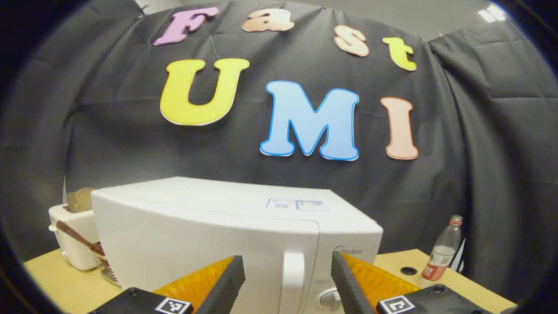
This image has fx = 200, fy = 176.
The offset in depth of pixel x=190, y=191 relative to pixel x=260, y=256 is thirteen centimetres.
The offset in depth of pixel x=286, y=80 relative to pixel x=332, y=235 is fifty-three centimetres.
The camera sees pixel x=450, y=208 at a depth of sixty-two centimetres.
Pixel x=402, y=116 is at a depth of seventy-four centimetres.
